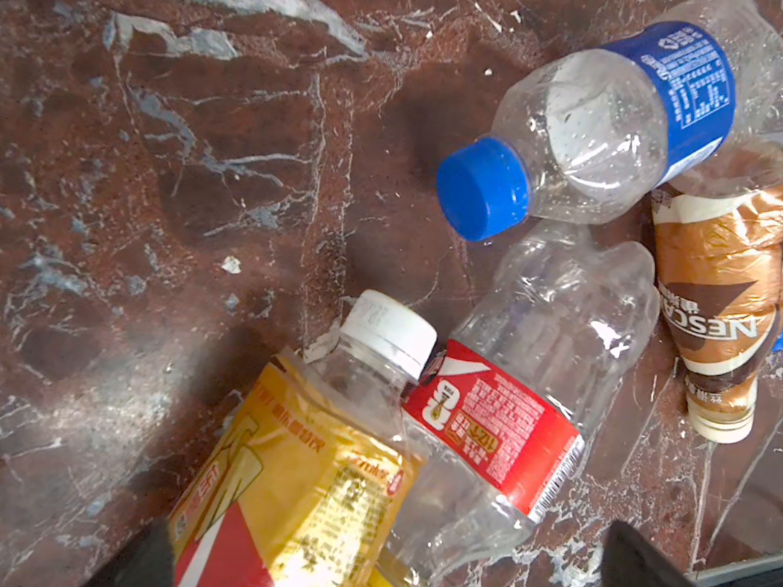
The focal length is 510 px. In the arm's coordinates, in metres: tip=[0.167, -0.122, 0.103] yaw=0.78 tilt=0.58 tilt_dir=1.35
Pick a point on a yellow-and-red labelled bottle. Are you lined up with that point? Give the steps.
Yellow-and-red labelled bottle: at (286, 510)
Where the gripper would land: (295, 442)
Gap right in the image ~ -0.005 m
Gap up in the image ~ -0.013 m
Image right, in the arm's axes = (cos(yaw), sin(yaw)) = (cos(0.78), sin(0.78)) = (0.711, 0.703)
Image up, in the arm's axes = (-sin(yaw), cos(yaw)) = (-0.703, 0.711)
Move = gap right * image right + gap up * image up = -0.005 * (0.711, 0.703) + (-0.013) * (-0.703, 0.711) = (0.006, -0.013) m
Goal = tip + move = (0.167, -0.122) + (0.006, -0.013) = (0.173, -0.135) m
Length of the move = sqrt(0.006**2 + (-0.013)**2) = 0.014 m
Lined up (within 0.02 m)? 0.014 < 0.02, so yes
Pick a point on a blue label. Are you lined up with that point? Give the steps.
Blue label: at (675, 52)
Where the gripper would land: (295, 442)
Gap right in the image ~ 0.144 m
Gap up in the image ~ 0.107 m
Image right, in the arm's axes = (cos(yaw), sin(yaw)) = (cos(0.78), sin(0.78)) = (0.711, 0.703)
Image up, in the arm's axes = (-sin(yaw), cos(yaw)) = (-0.703, 0.711)
Move = gap right * image right + gap up * image up = 0.144 * (0.711, 0.703) + 0.107 * (-0.703, 0.711) = (0.027, 0.177) m
Goal = tip + move = (0.167, -0.122) + (0.027, 0.177) = (0.194, 0.055) m
Length of the move = sqrt(0.027**2 + 0.177**2) = 0.179 m
Lined up (within 0.02 m)? 0.179 >= 0.02, so no
